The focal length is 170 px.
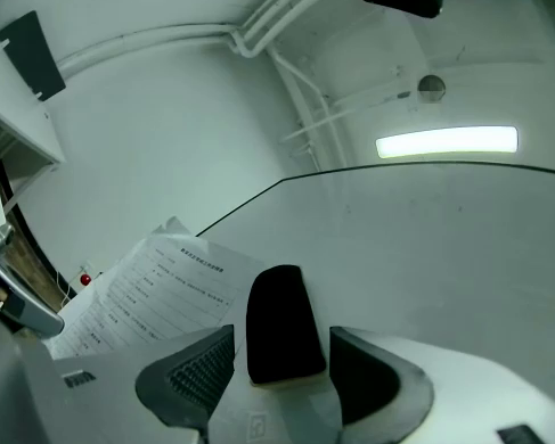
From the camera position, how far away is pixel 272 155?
85.73 inches

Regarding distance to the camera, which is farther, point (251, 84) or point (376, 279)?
point (251, 84)

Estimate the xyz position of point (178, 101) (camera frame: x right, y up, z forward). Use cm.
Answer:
(-98.0, 123.2, 144.3)

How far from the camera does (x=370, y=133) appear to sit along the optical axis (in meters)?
1.886

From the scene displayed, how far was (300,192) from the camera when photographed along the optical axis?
49.7 cm

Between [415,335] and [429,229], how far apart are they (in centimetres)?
13.9

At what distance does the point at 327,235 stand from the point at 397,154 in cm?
152.1

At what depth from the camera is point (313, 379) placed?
86 mm

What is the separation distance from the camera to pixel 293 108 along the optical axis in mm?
2353

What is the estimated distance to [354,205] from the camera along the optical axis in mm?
297

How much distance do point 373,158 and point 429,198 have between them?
2.209 m

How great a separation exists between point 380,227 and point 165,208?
1.737m

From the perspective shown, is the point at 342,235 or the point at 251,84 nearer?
the point at 342,235

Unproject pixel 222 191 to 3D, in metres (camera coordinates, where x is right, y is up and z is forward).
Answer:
(-0.583, 0.329, 1.807)

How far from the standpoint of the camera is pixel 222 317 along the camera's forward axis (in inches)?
7.18

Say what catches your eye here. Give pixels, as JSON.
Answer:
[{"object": "whiteboard eraser", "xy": [276, 326]}]

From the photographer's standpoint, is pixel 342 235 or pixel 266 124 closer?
pixel 342 235

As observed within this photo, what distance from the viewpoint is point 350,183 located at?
40.4 cm
